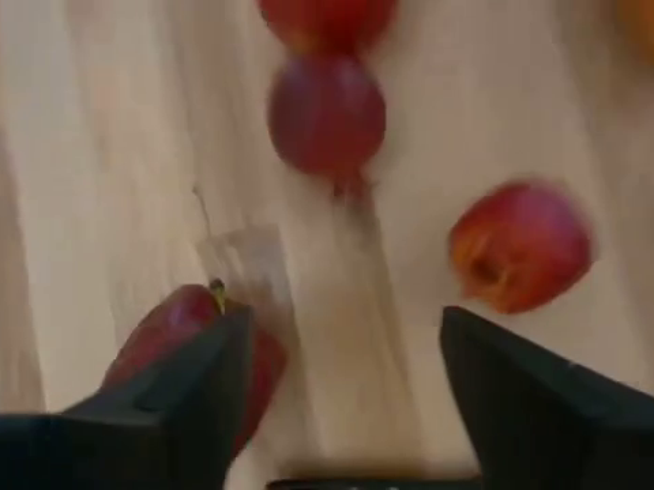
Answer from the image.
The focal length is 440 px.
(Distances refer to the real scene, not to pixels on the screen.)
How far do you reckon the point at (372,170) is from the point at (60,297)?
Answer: 6 inches
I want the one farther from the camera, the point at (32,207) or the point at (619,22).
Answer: the point at (32,207)
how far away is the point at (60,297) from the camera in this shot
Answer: 8 inches
